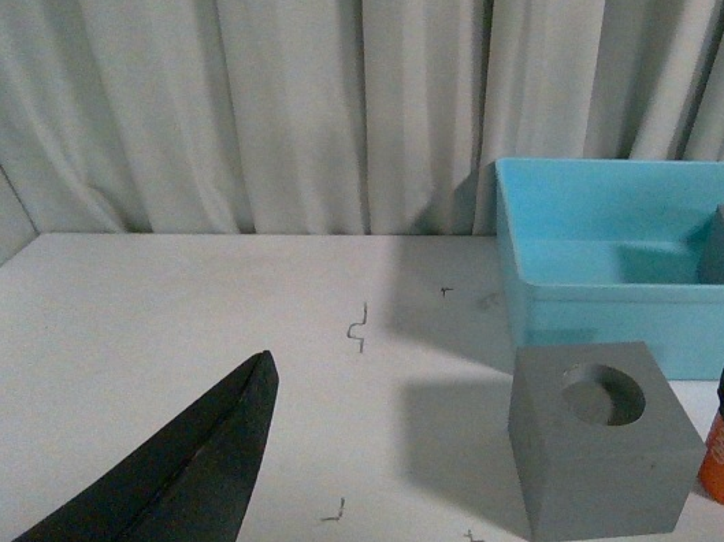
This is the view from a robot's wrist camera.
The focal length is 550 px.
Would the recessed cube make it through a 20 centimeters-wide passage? Yes.
